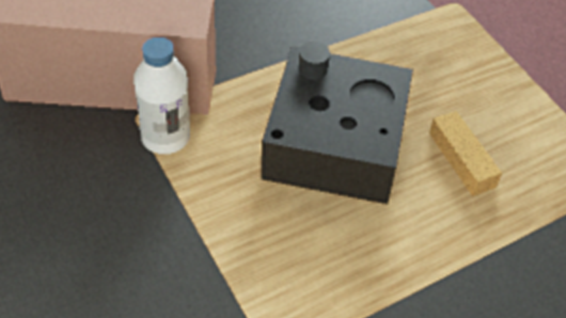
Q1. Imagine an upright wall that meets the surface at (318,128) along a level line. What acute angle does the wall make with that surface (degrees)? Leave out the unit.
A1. 90

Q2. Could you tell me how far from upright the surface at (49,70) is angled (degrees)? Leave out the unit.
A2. 0

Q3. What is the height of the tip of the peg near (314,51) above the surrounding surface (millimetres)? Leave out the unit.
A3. 26

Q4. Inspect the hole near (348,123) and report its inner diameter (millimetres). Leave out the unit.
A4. 19

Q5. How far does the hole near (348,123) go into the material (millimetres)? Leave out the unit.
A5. 8

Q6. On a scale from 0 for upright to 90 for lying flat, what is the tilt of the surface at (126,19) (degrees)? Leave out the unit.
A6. 90

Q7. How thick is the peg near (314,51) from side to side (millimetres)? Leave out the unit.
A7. 33

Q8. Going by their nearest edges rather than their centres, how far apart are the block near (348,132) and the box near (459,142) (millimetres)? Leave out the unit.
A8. 32

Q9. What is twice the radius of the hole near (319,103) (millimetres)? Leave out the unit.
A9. 23

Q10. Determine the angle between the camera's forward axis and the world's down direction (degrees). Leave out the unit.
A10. 38

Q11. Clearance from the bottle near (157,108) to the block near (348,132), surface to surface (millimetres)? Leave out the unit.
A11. 89

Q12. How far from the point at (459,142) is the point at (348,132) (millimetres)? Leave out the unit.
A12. 137

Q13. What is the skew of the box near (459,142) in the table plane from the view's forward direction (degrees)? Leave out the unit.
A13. 26

